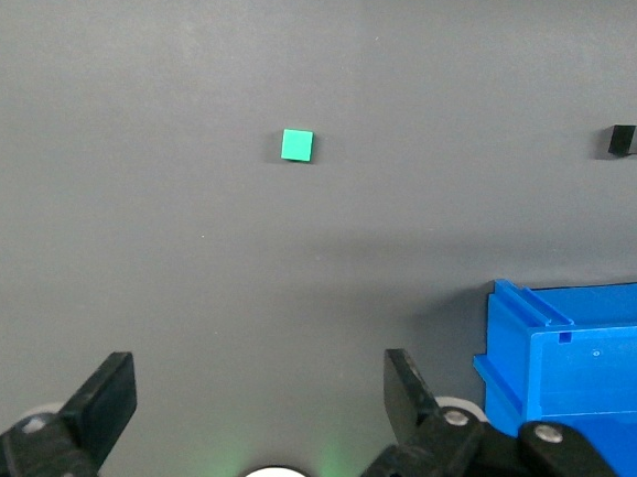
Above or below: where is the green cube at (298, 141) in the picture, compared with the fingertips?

above

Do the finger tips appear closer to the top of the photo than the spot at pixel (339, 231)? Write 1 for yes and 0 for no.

0

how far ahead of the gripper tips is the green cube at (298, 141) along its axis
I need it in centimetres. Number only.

37.2

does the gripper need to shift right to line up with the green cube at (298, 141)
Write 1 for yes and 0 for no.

1

